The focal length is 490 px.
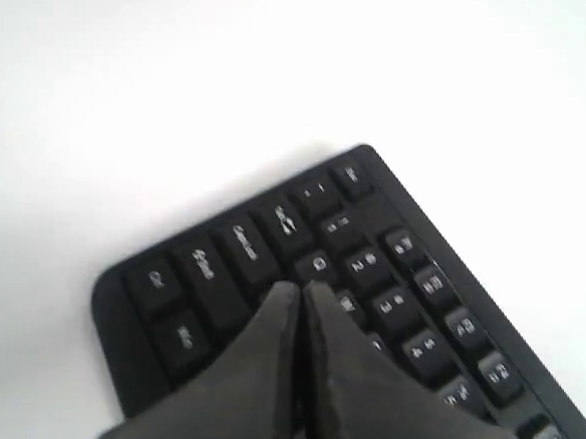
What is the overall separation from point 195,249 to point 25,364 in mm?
77

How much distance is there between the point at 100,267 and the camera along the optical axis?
212mm

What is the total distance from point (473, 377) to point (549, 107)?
0.549 feet

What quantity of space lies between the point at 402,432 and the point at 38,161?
8.86 inches

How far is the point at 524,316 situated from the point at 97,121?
0.716 ft

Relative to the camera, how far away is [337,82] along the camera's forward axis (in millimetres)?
270

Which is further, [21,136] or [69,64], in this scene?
[69,64]

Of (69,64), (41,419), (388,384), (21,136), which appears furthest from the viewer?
(69,64)

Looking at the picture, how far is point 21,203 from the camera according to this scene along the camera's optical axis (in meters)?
0.22

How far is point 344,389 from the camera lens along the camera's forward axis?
70 mm

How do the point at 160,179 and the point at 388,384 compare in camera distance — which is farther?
the point at 160,179

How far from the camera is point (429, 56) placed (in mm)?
285

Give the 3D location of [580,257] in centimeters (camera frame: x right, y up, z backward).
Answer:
(13.4, -1.7, -23.3)

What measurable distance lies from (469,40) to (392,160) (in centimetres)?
10.4

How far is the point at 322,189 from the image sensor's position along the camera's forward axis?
21.6cm

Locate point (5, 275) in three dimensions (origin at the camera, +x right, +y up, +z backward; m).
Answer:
(-0.119, -0.023, -0.207)

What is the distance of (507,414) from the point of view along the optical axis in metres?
0.18

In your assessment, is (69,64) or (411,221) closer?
(411,221)

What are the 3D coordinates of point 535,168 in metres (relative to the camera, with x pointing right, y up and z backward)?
(0.124, 0.026, -0.255)

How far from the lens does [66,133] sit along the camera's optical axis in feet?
0.79

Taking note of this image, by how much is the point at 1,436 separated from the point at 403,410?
17.6cm

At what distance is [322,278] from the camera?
0.20 metres

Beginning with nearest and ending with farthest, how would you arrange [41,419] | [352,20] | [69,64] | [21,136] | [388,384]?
[388,384]
[41,419]
[21,136]
[69,64]
[352,20]
